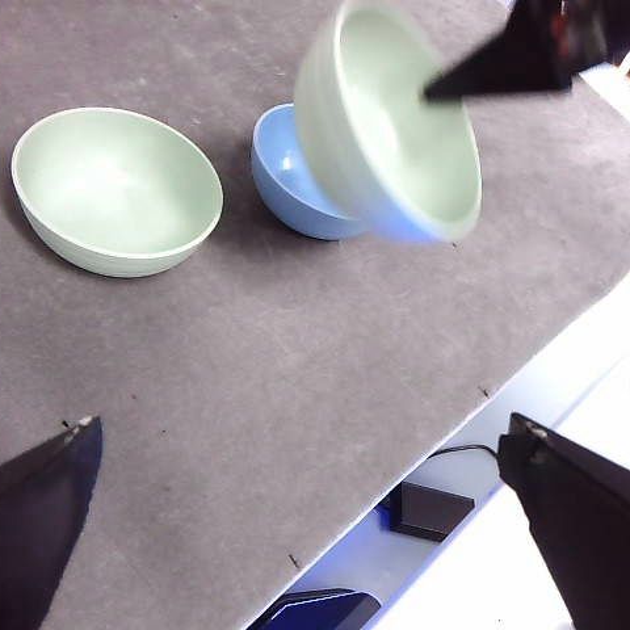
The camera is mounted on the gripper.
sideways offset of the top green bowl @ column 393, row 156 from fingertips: right by 6.4 centimeters
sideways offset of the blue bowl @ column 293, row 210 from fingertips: left by 0.9 centimeters
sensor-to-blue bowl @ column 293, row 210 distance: 47.1 centimeters
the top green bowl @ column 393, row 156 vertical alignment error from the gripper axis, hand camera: up by 2.8 centimeters
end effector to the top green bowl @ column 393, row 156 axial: 33.2 centimeters
